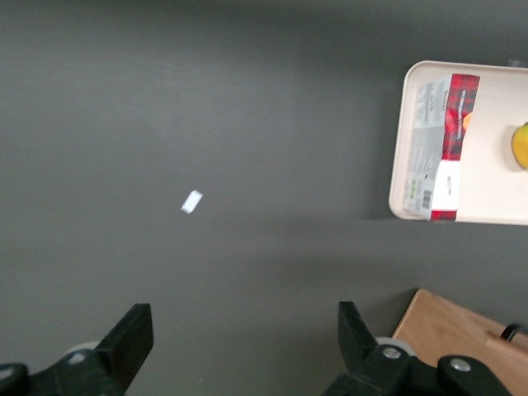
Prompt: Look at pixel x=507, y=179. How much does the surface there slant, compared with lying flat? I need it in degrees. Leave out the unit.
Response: 1

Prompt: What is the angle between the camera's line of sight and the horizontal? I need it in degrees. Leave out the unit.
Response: 80

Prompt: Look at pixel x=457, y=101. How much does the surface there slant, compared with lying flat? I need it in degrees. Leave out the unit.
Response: 11

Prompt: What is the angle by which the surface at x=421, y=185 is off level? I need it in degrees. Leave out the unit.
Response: 82

